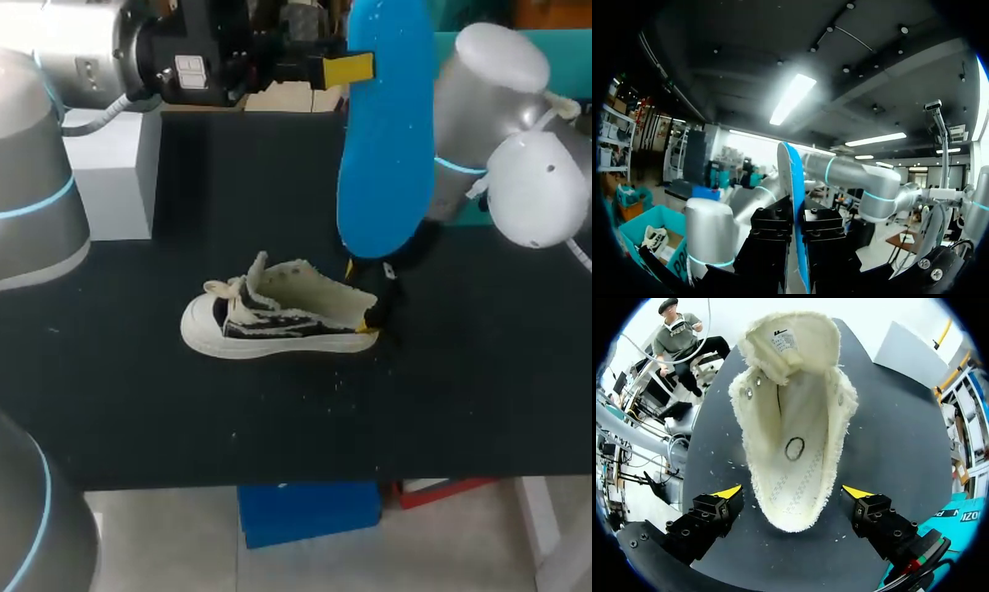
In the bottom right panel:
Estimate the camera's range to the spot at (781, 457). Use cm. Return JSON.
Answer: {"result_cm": 16.0}
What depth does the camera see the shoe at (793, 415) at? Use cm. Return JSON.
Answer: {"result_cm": 17.8}
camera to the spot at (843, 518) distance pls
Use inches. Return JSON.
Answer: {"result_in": 5.7}
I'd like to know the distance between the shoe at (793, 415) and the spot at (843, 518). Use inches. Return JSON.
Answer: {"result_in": 6.3}
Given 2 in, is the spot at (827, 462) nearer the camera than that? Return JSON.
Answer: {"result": false}
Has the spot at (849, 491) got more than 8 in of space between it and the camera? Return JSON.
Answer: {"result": false}
